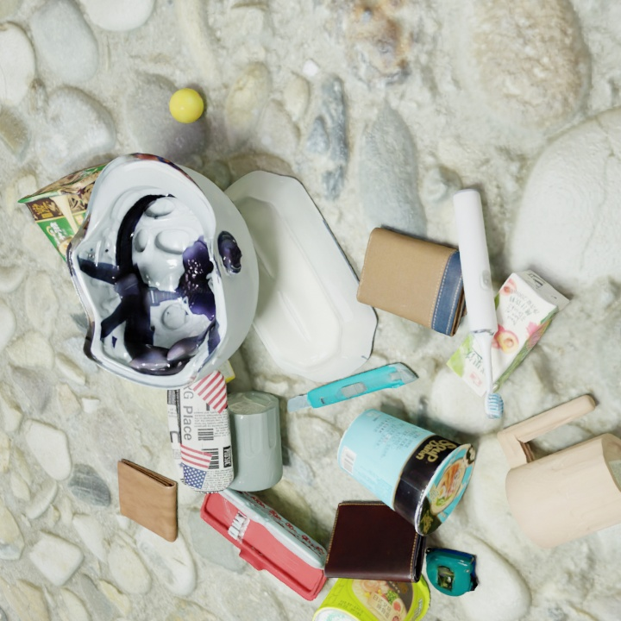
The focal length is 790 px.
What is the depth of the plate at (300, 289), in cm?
92.8
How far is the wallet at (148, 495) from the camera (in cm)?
120.6
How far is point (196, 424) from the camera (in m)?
0.930
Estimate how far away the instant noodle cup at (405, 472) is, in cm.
87.0
